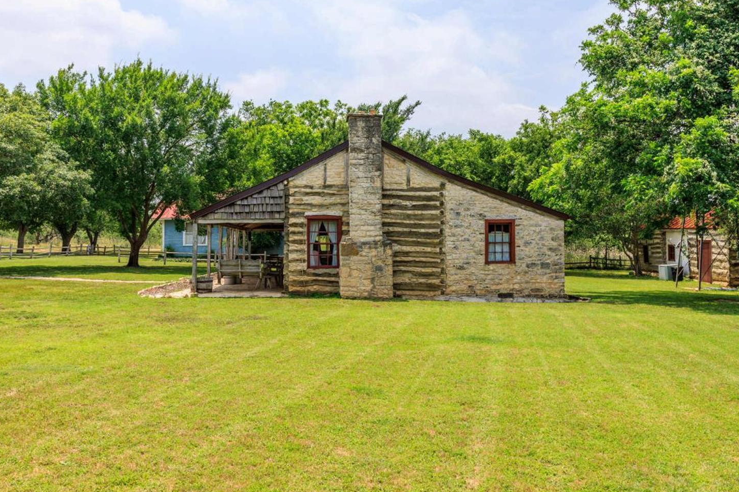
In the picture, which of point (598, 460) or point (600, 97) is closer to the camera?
point (598, 460)

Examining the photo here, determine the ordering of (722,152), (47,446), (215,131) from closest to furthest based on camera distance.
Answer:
(47,446)
(722,152)
(215,131)

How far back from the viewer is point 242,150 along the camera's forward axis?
3970cm

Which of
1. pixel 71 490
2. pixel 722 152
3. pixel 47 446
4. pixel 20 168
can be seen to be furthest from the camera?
pixel 20 168

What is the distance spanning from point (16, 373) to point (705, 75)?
19.9 metres

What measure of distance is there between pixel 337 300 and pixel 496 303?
491cm

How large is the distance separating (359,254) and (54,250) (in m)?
44.9

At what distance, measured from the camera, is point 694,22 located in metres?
19.6

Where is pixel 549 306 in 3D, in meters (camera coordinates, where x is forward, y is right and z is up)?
(17.14, 5.34, -1.78)

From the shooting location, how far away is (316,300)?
17755 mm

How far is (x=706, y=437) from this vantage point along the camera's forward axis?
18.8ft

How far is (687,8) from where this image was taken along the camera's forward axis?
20097mm

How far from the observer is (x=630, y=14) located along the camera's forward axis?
23.1m

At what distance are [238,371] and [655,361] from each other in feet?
20.9

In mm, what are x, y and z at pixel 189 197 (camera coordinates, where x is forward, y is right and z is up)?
(35106, -11142, 3007)

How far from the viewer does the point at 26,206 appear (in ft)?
94.7

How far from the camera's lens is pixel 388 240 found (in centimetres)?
1919

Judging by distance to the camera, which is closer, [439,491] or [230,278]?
[439,491]

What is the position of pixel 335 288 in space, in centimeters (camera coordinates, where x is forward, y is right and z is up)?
(1957, -117, -145)

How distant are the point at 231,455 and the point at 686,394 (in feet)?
18.2

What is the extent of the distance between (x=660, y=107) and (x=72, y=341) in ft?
56.6

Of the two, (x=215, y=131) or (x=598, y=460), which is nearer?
(x=598, y=460)

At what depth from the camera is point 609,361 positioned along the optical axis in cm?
899
